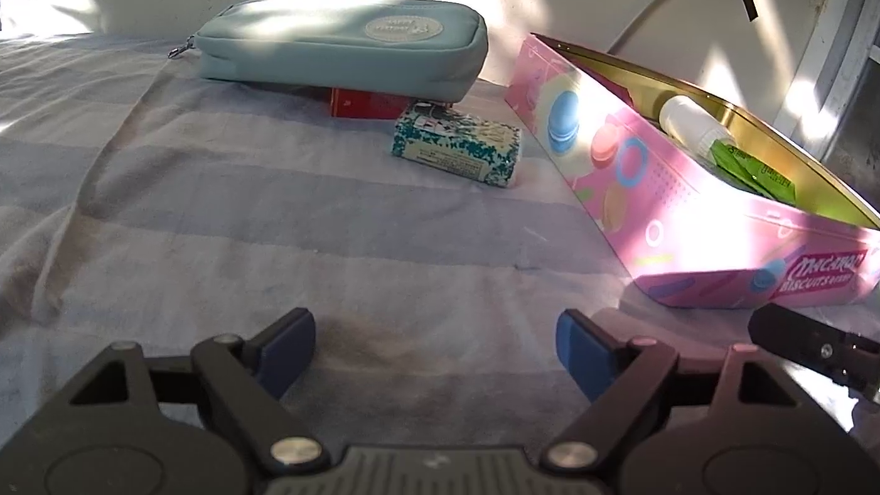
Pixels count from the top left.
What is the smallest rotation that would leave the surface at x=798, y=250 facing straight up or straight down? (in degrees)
roughly 90 deg
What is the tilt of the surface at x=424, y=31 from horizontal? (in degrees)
roughly 23 deg
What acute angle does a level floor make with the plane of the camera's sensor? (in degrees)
roughly 53 deg
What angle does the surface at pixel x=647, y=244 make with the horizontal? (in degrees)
roughly 89 deg
